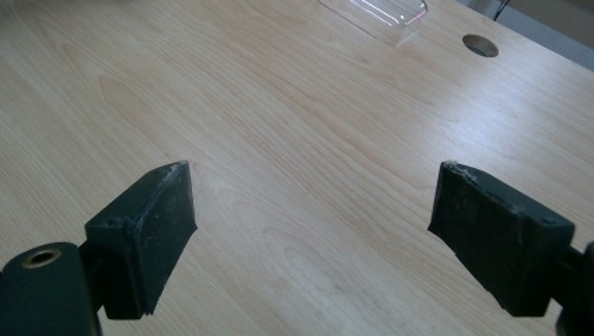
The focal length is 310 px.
So how far is the spot at pixel (329, 226) from the spot at pixel (501, 148)? (Unit: cm) Round it. Number only.
Answer: 20
Can you measure the wooden desk seen at (281, 140) to the spot at pixel (350, 135)? (Unit: cm) Round it. Number only.
Answer: 6
If I drew a straight line from the spot at pixel (445, 120) to the spot at pixel (456, 27), how long would it be? (Unit: cm) Round it. Number only.
Answer: 20
Estimate the depth separation of the spot at pixel (456, 27) relative to the wooden desk seen at (281, 140). (Unit: cm) Round it. Number only.
Answer: 16
Along the viewing direction, how far away is the spot at pixel (329, 226)? (Unit: cm) Round it. Number only.
Answer: 22
Is the spot at pixel (213, 75) nearer than 21cm to the camera or not?
Answer: No
How far back from the lens is the spot at pixel (485, 143)? (Unit: cm) Round it. Number only.
Answer: 30
